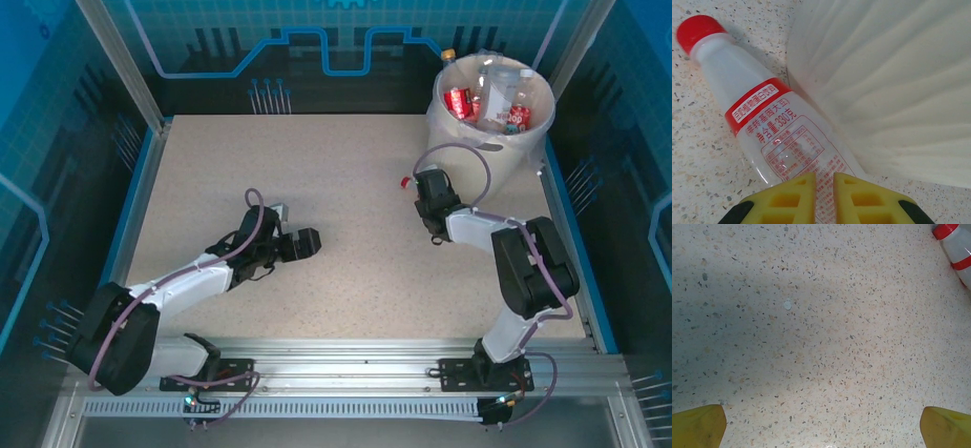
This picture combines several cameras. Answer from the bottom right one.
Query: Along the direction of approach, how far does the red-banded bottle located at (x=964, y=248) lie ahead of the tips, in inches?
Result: 11.0 inches
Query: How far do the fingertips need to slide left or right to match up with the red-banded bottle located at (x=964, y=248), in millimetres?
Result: 221 millimetres to the right
